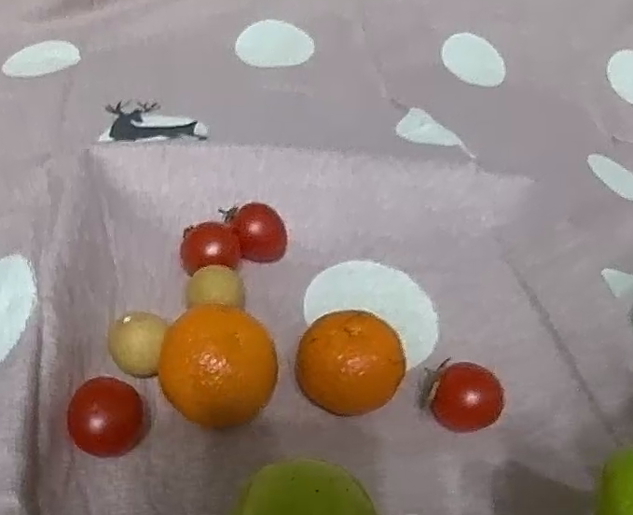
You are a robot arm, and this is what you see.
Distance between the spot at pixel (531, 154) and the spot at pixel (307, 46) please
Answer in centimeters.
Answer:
Close to 21.3 cm.
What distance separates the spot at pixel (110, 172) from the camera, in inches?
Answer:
Roughly 11.3 in from the viewpoint.
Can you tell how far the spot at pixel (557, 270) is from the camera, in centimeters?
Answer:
Depth: 29.9 cm.
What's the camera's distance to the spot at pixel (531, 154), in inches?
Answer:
Looks like 17.8 in.
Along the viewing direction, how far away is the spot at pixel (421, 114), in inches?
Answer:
16.5 in.
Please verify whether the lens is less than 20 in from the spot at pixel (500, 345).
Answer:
yes
